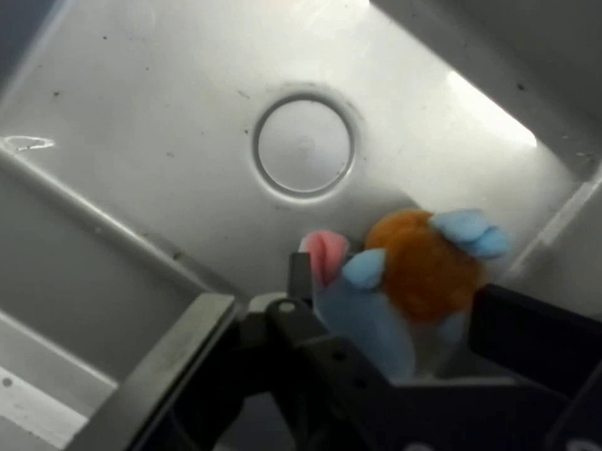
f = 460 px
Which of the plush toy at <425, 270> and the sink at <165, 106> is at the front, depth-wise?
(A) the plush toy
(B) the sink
(A)
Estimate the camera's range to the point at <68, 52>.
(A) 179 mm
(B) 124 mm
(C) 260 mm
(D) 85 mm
(A)
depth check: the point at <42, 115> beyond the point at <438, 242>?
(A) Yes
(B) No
(A)
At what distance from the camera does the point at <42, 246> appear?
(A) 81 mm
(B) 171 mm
(B)
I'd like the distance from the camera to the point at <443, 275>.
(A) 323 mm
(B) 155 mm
(B)
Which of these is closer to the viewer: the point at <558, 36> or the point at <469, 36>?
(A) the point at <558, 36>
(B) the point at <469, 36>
(A)
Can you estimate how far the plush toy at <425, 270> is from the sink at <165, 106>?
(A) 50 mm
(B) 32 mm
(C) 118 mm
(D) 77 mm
(C)
